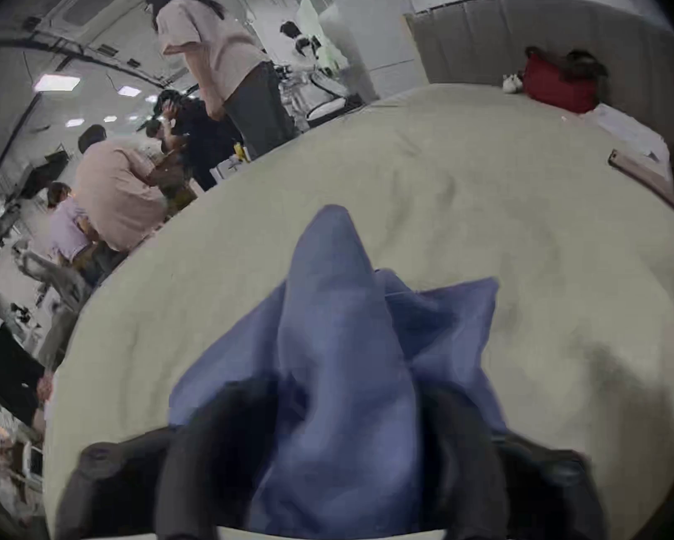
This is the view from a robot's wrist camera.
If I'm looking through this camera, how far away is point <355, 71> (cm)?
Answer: Around 247.3 cm.
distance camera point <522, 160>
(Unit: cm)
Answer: Around 25.2 cm.
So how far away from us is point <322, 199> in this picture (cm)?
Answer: Around 35.4 cm.
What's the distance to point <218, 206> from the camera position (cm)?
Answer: Around 56.6 cm.
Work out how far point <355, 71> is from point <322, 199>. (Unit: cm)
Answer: Around 333.8 cm.
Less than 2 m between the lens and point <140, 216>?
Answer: Yes.
